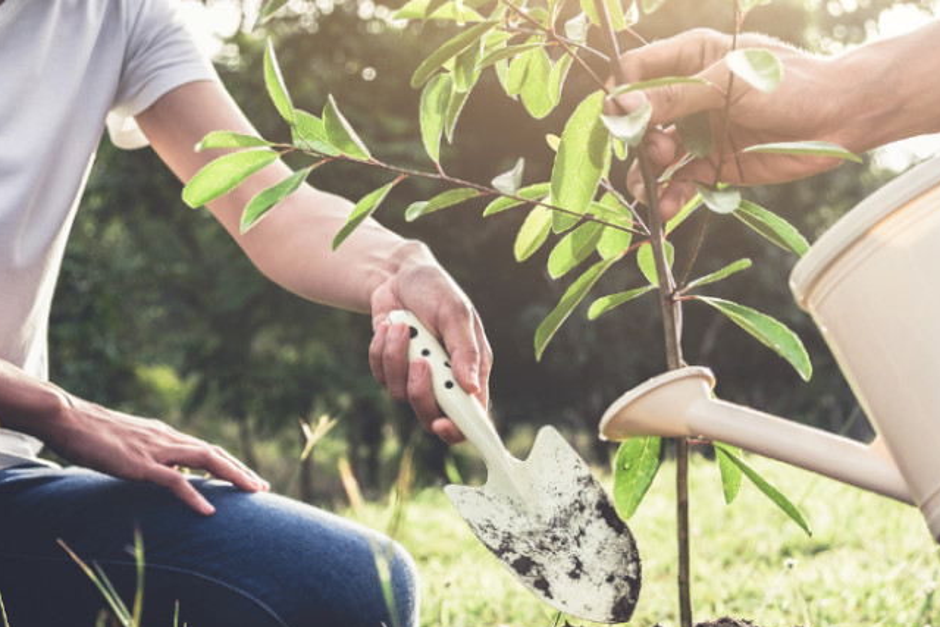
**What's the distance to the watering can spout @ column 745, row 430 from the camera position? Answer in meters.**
approximately 0.817 m

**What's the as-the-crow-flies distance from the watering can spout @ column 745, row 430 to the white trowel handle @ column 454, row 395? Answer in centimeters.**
approximately 27.4 cm

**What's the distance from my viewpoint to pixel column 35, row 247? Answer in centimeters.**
approximately 127.7 cm

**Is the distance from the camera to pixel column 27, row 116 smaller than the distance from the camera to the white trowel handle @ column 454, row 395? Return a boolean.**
false

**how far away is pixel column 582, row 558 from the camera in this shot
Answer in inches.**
approximately 38.8 in

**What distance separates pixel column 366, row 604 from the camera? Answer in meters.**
approximately 1.214 m

